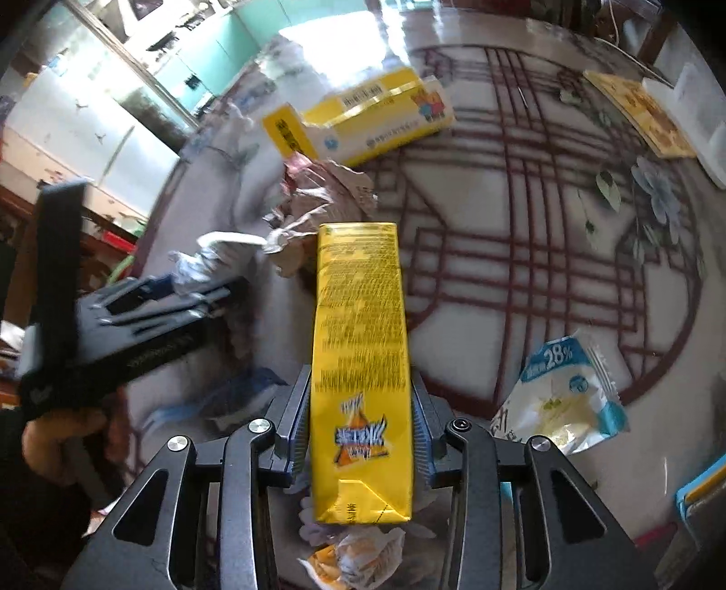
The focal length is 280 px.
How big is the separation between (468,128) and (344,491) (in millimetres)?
264

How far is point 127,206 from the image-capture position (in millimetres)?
1141

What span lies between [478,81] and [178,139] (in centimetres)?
199.2

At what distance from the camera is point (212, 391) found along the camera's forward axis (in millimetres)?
196

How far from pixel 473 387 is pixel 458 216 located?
0.112m

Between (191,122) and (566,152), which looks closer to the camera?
(566,152)

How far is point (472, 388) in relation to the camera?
148 millimetres

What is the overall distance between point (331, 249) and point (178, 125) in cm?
196.3

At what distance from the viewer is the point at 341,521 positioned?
80mm

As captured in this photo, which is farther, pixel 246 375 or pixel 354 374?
pixel 246 375

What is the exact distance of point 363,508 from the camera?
0.082 meters

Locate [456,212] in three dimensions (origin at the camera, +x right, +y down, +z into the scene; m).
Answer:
(0.068, -0.059, 0.179)

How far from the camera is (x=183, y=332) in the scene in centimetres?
11.9

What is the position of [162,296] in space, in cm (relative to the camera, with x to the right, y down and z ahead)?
(-15.6, -0.1, 18.4)

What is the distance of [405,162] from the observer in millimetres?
201

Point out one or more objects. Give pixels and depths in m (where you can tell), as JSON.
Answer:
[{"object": "flat yellow packet", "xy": [640, 111]}, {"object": "tall yellow drink carton", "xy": [361, 354], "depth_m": 0.105}]

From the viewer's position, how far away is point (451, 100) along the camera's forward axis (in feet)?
0.684
